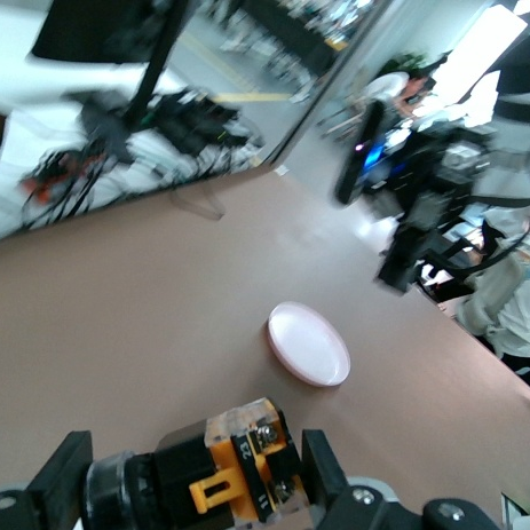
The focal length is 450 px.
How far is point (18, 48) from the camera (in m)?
1.05
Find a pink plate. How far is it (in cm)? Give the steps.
Position in the image: (309, 348)
Edges: (273, 310), (342, 380)
Apparent size = sqrt((342 - 273)^2 + (380 - 310)^2) = 98 px
Real size: about 18.2 cm
Distance = focal length * real size / apparent size = 450 * 18.2 / 98 = 83.6 cm
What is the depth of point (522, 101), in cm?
35.3
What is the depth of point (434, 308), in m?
1.36
